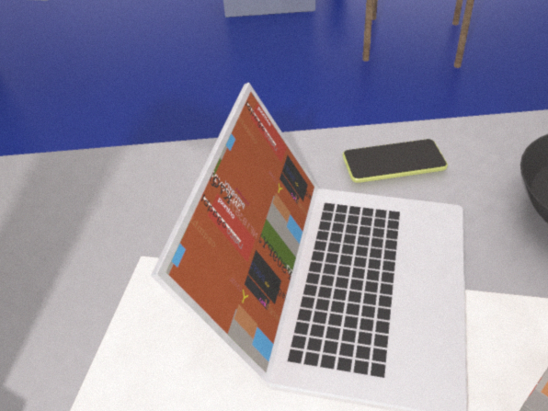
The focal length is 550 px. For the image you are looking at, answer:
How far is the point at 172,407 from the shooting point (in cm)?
61.5

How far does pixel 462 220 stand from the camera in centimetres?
77.3

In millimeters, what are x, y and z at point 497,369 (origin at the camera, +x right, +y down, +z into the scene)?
(257, 188, 622)

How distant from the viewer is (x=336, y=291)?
0.70 m

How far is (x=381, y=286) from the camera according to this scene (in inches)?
27.48

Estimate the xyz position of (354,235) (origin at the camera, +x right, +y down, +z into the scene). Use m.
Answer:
(0.112, 0.042, 0.762)

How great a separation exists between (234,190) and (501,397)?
1.240 feet

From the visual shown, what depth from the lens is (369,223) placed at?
2.546ft

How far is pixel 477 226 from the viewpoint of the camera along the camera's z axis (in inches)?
30.66

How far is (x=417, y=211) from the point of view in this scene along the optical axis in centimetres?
78.9

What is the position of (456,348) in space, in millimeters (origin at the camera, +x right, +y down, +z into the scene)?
(212, 166, 630)

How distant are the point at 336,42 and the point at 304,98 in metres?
0.46

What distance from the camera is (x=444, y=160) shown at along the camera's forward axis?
87.2 cm

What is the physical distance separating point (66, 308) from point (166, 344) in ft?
0.49

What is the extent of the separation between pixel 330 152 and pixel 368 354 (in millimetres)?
386

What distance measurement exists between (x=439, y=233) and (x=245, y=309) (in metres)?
0.31

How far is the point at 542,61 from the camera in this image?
2240mm
